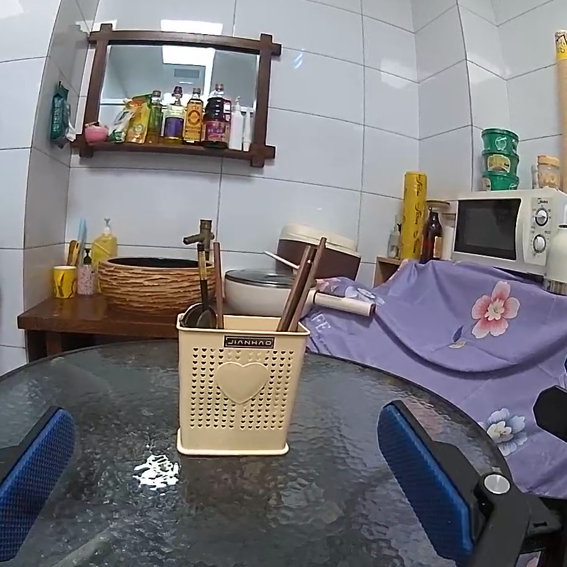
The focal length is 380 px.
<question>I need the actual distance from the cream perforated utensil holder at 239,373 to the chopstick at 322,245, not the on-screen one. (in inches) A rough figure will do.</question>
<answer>About 8 inches.</answer>
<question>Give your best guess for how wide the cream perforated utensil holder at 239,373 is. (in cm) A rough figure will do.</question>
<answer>About 13 centimeters.</answer>
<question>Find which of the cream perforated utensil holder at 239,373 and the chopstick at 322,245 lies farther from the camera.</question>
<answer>The chopstick.</answer>
